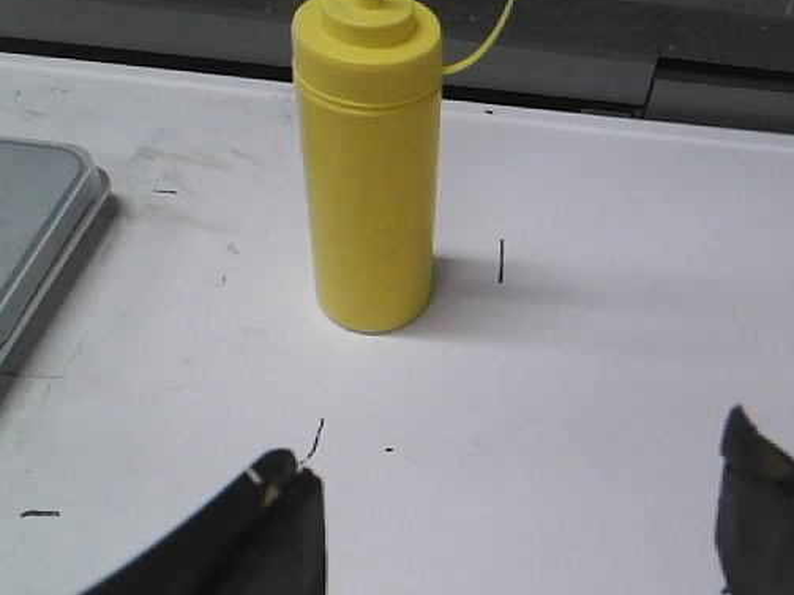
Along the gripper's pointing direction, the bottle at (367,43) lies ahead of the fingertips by 22 cm.
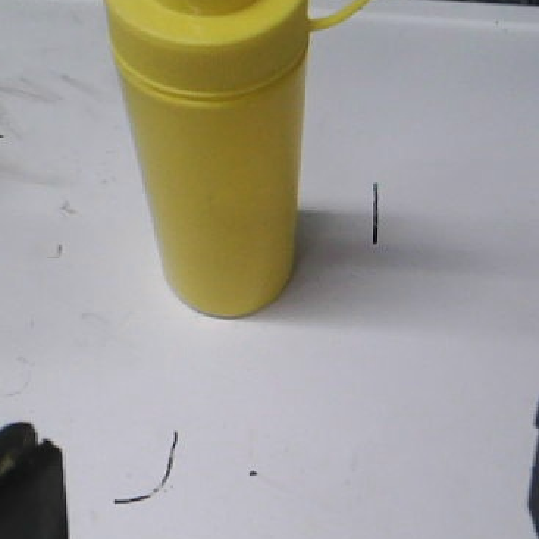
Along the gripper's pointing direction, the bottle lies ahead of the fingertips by 11 cm.
